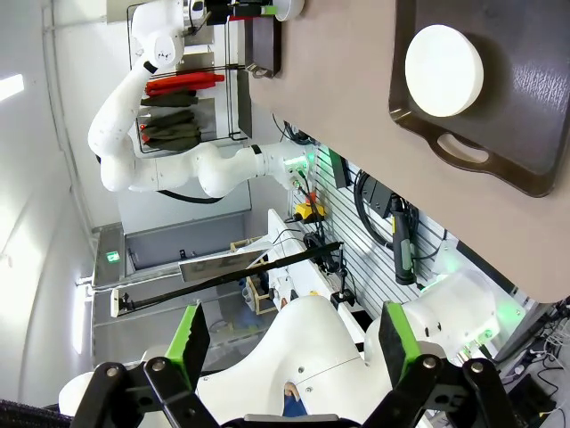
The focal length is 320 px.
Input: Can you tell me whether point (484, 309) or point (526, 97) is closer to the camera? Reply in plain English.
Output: That's point (526, 97).
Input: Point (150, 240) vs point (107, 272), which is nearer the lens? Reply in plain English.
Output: Closer: point (107, 272)
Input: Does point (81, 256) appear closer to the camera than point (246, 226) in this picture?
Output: Yes
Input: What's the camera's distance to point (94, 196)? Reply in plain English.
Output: That's 3.88 m.
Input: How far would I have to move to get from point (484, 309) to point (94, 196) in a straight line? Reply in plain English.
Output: Approximately 4.56 m.
